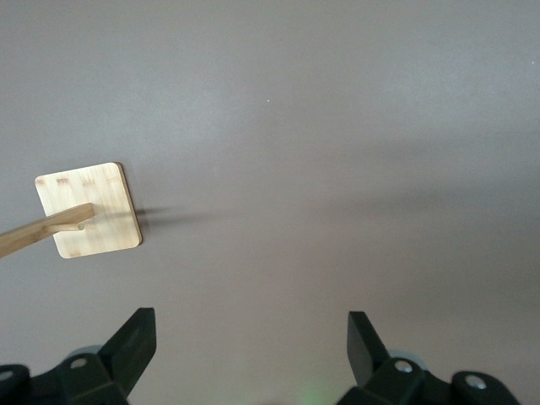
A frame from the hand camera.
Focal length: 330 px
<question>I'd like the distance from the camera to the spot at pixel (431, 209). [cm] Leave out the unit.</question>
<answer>58.4</answer>
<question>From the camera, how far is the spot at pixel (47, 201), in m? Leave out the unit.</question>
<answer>0.586</answer>
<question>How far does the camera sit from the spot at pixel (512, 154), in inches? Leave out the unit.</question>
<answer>22.0</answer>
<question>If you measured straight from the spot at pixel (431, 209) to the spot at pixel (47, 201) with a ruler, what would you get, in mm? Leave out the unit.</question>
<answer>692</answer>
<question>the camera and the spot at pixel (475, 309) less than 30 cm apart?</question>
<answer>No</answer>
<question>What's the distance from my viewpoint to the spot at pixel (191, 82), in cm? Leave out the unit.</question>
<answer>54.6</answer>
